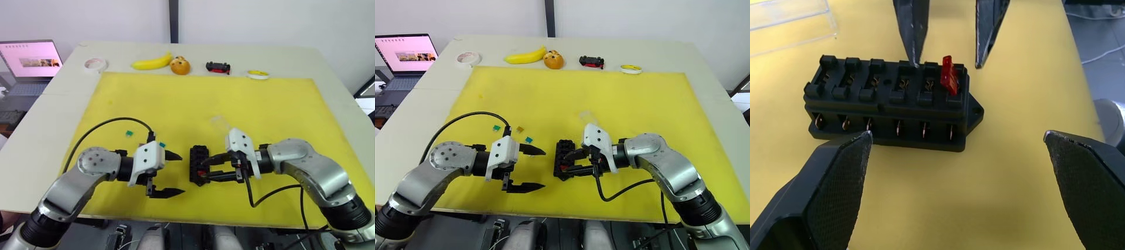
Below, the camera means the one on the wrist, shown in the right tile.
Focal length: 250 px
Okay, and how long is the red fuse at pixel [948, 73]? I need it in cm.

2

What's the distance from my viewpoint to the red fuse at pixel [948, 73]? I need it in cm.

14

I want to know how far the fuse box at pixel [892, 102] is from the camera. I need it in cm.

14

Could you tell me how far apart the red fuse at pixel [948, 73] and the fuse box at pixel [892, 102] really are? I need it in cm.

3

